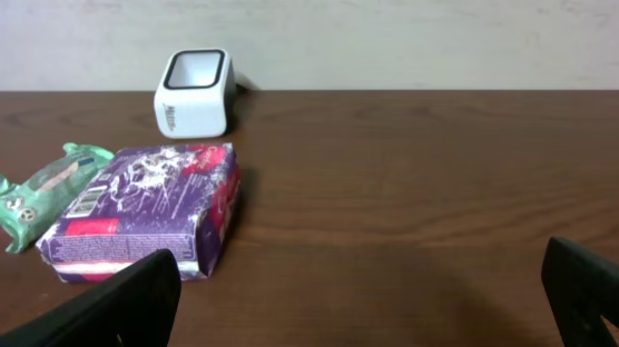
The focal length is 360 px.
Suppose wrapping paper unrolled sideways across the frame reached the mint-green pouch first and the purple package second. Which edge, right or left, did it start at? left
Bucketing x into two bins where bin 0 is the left half, which does the mint-green pouch fall in, column 1 or column 0? column 0
